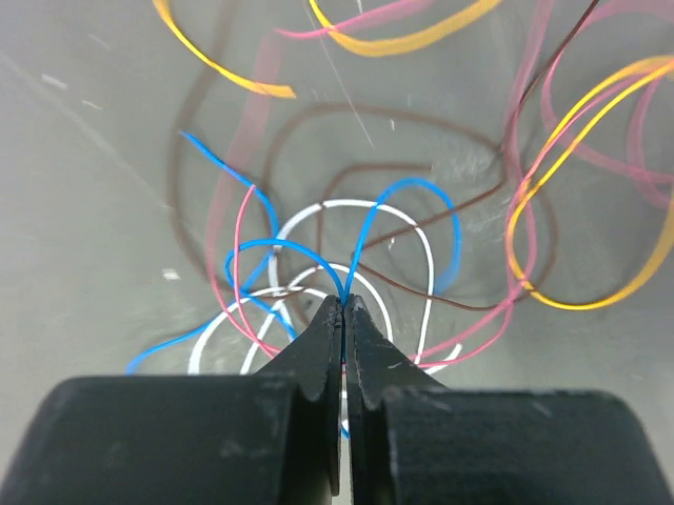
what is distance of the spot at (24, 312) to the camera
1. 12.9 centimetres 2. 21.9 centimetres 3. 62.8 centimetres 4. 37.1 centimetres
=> 2
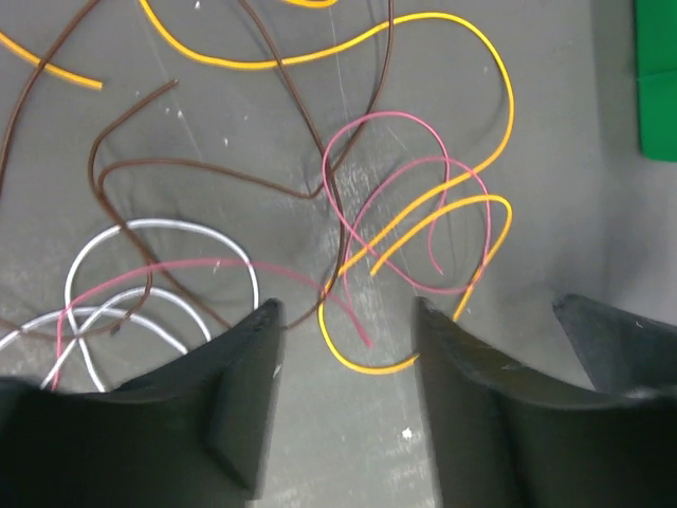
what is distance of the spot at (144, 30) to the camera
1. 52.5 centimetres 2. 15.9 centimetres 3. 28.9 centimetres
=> 2
